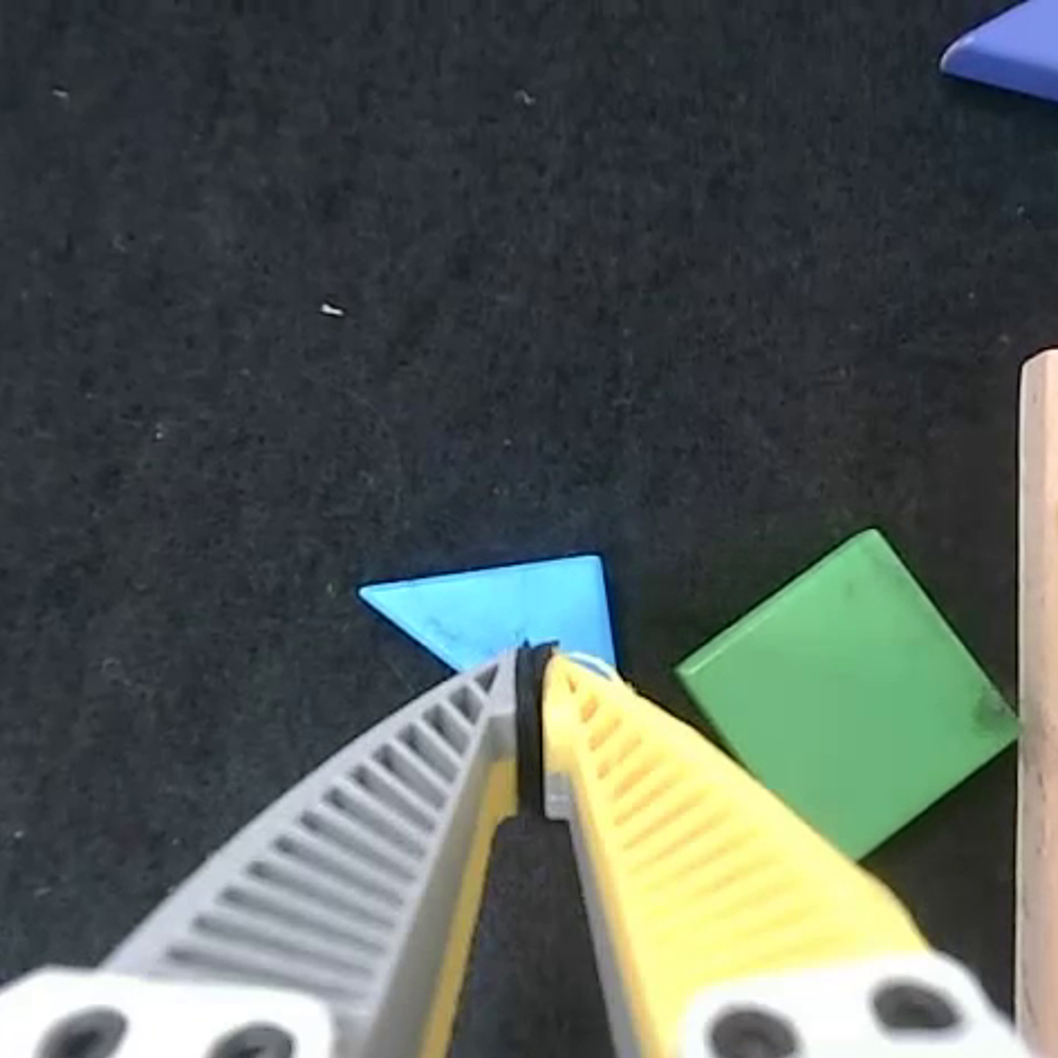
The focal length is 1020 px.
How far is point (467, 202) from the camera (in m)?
0.16
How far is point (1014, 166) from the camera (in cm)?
16.0
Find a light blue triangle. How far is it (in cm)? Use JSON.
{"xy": [496, 613], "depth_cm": 14.2}
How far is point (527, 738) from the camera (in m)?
0.12
